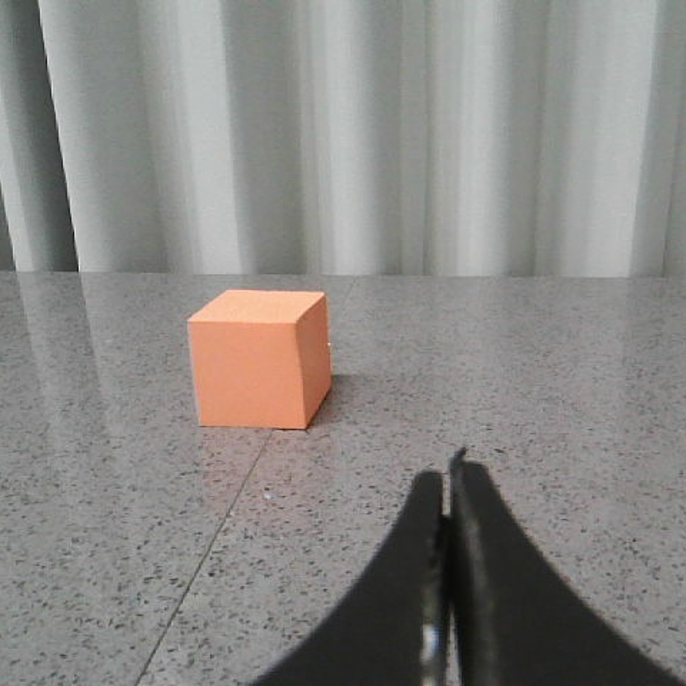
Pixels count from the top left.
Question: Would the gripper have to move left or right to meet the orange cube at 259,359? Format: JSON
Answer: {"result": "left"}

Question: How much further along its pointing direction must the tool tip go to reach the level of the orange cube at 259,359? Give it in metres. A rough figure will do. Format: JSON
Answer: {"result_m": 0.25}

